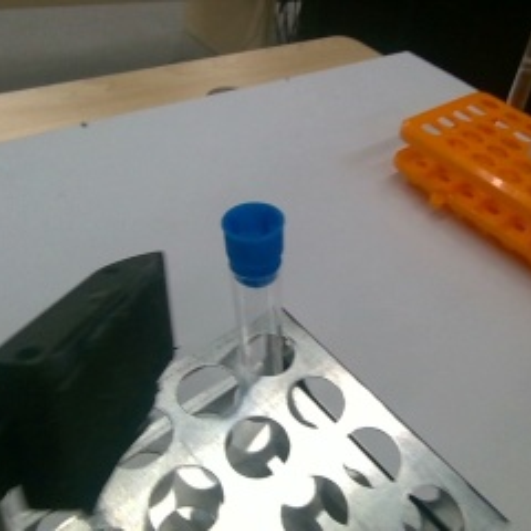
Prompt: Depth reading at the blue cap located at (x=253, y=220)?
[A] 0.129 m [B] 0.062 m
Response: [A]

Prompt: Longest side of the blue cap located at (x=253, y=220) — how long?
[A] 0.006 m [B] 0.023 m [C] 0.012 m [D] 0.044 m
Response: [B]

Prompt: Tell me the width of the blue cap located at (x=253, y=220) in the real world.
Response: 0.014 m

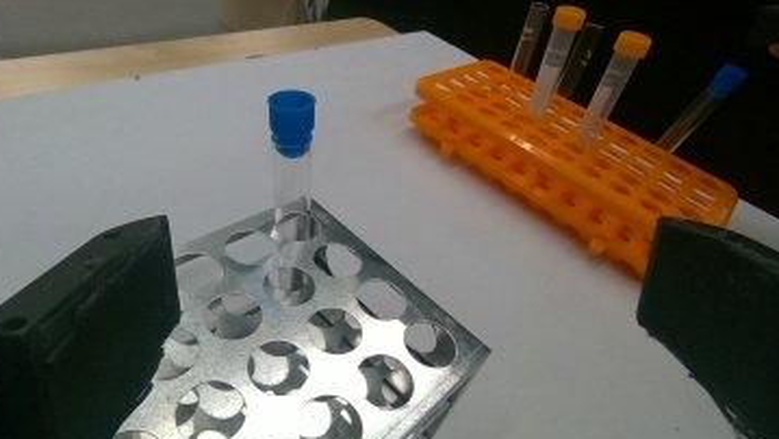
Prompt: Depth reading at the orange rack located at (x=606, y=185)?
[A] 0.516 m [B] 0.326 m
Response: [B]

